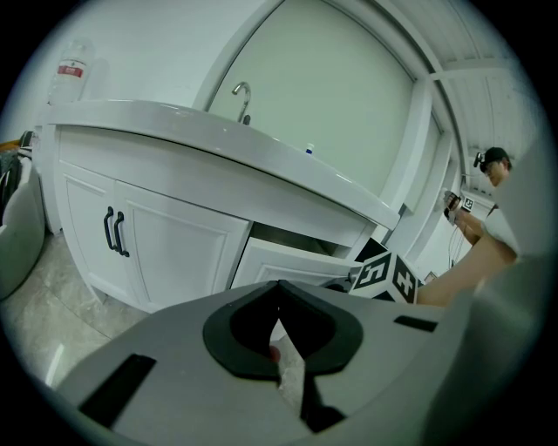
Input: Give the range difference of pixel 311,104 relative to pixel 244,149. Measure in m.
Output: 0.487 m.
Input: What's the camera depth reading for pixel 367,123 (m)?
Output: 0.762 m.
Input: Between pixel 173,165 and pixel 376,241, what's closest to the camera?
Output: Pixel 173,165.
Input: Which is at less depth: pixel 231,165 or pixel 383,264?
Output: Pixel 383,264.
Input: Based on this photo, what's the distance between pixel 231,165 and pixel 311,104 (m)?
Output: 0.831 m.
